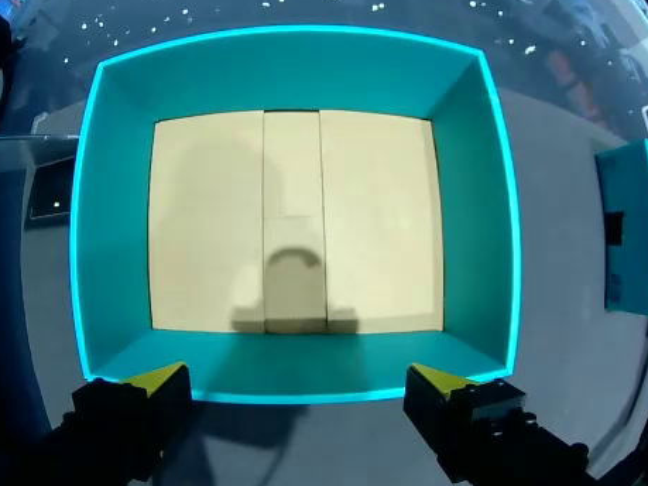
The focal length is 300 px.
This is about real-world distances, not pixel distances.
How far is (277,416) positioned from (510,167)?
37.0cm

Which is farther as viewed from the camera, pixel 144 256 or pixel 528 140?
pixel 528 140

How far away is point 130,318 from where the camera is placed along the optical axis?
0.264 metres

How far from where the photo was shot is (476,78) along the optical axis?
0.230 m

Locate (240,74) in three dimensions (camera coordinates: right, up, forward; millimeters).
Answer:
(-81, 171, 258)

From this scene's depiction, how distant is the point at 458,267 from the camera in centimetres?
30.9

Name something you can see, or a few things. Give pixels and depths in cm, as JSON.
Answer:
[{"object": "empty teal shoebox", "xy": [294, 65], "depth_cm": 25.3}, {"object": "cardboard liner", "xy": [294, 219], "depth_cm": 33.0}]

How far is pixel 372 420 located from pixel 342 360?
0.153 m

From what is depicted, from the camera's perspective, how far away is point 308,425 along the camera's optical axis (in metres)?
0.326

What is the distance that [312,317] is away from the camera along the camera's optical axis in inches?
12.84

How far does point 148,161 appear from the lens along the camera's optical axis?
31.6 cm

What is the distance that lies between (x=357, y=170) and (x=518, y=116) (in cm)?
30.2

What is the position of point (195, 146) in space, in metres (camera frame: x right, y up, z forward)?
(-0.153, 0.119, 0.324)

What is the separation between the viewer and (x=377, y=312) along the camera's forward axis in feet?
1.092

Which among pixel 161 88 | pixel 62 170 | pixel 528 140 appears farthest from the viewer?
pixel 528 140

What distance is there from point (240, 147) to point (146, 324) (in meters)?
0.237

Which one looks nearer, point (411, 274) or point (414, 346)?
point (414, 346)

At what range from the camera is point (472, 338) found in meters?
0.271
